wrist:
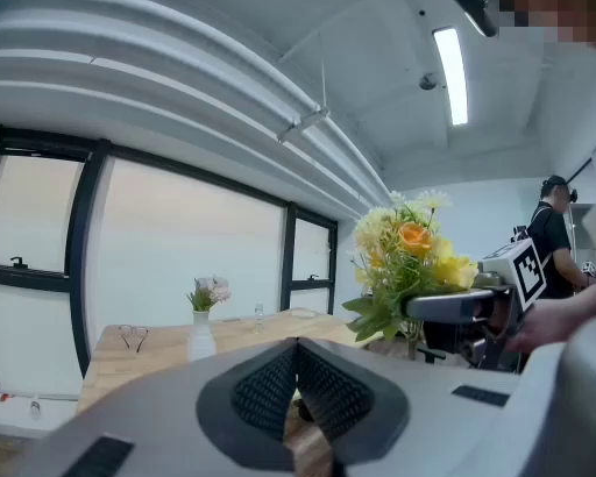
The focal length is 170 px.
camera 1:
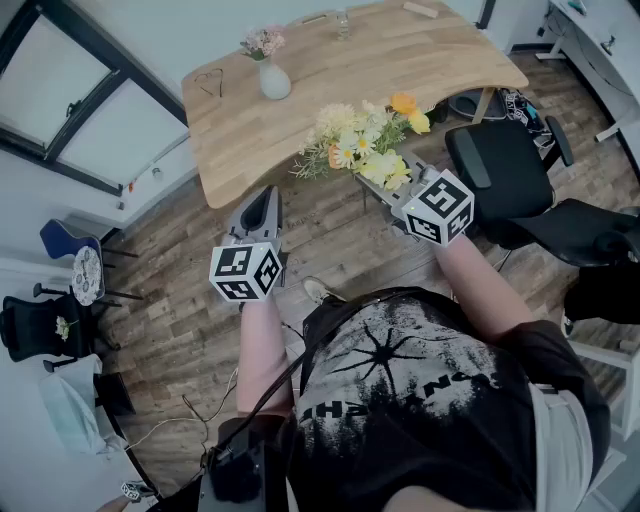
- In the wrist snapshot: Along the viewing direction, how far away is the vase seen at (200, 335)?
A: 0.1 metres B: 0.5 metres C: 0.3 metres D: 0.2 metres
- B: 0.5 metres
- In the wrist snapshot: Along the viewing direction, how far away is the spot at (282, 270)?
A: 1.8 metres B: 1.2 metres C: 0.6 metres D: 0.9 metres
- A: 1.8 metres
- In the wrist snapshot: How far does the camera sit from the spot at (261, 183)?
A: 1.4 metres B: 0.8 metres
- A: 1.4 metres
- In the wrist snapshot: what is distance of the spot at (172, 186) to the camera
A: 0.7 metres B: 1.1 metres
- B: 1.1 metres
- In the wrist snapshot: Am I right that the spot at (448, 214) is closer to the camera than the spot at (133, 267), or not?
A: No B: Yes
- A: No
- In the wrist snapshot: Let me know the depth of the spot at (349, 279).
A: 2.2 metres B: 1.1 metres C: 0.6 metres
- A: 2.2 metres
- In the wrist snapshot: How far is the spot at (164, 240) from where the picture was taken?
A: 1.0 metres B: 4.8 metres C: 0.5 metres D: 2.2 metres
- A: 1.0 metres
